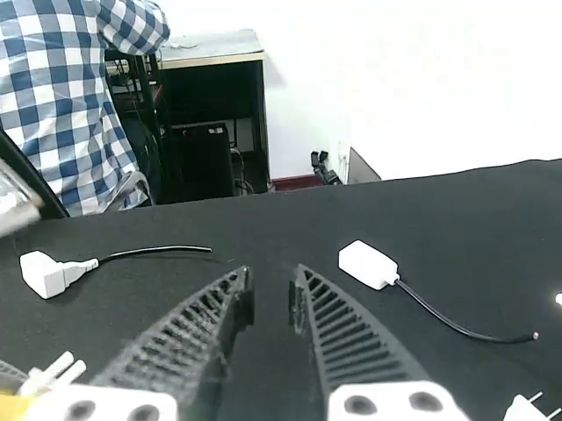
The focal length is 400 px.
What's the additional depth of the spot at pixel (495, 221) compared with the spot at pixel (299, 400)? A rough figure will do.
Answer:
About 13 centimeters.
I'm trying to tell which is farther from the camera, the spot at pixel (151, 127) or the spot at pixel (29, 337).
Answer:
The spot at pixel (151, 127).
Which is farther away in this picture, the spot at pixel (280, 232) or the spot at pixel (206, 350)?
Answer:
The spot at pixel (280, 232).
What is the direct line distance between the spot at pixel (206, 350) and the spot at pixel (151, 127)? A rough figure will do.
Answer:
About 136 centimeters.
